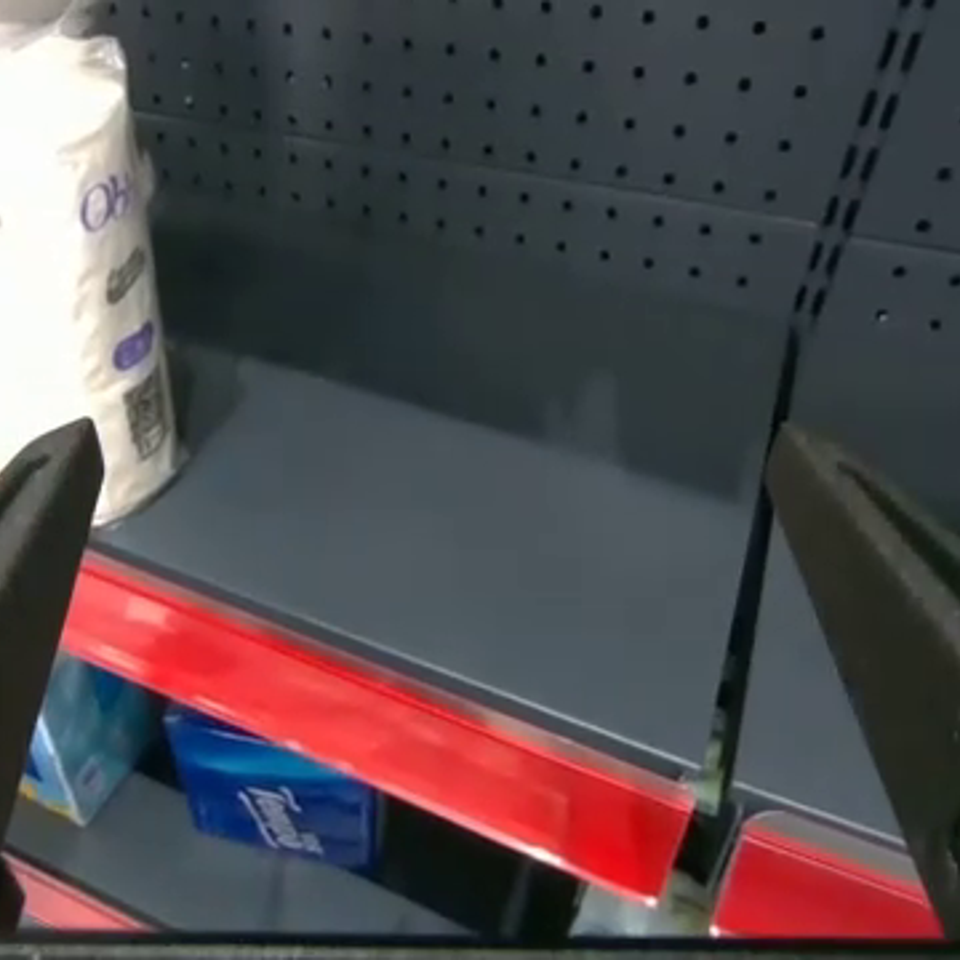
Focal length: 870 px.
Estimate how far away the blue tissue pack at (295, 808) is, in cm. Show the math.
Actual size: about 14.2 cm
Edges: (176, 762), (377, 840)
Apparent size = sqrt((377 - 176)^2 + (840 - 762)^2) = 216 px
Distance = focal length * actual size / apparent size = 870 * 14.2 / 216 = 57.2 cm
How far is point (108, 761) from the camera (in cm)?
66.4
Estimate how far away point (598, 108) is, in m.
0.457
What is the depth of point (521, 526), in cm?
35.8
